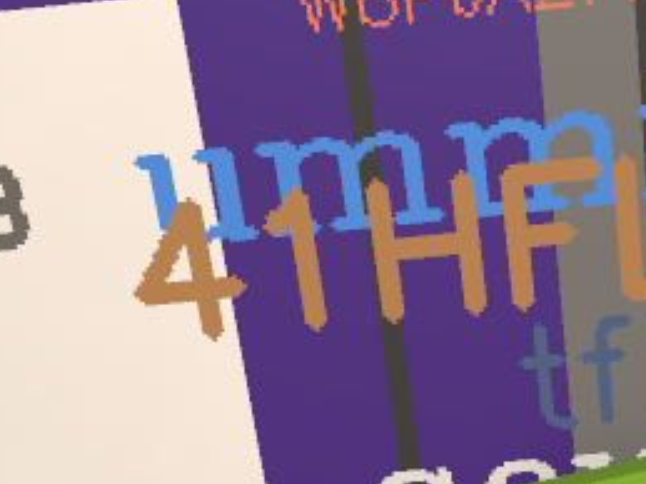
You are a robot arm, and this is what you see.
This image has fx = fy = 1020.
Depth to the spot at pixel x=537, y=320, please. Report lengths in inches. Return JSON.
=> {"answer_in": 6.9}
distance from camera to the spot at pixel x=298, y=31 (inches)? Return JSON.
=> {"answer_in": 6.8}
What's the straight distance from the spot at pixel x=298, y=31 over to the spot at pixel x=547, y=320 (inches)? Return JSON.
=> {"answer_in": 2.5}
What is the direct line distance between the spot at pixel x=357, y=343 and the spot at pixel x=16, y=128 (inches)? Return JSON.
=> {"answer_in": 2.6}
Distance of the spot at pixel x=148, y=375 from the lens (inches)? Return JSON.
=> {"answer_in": 7.5}
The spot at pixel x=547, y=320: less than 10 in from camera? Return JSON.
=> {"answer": true}
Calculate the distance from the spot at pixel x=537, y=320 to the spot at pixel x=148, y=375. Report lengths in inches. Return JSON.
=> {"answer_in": 2.8}
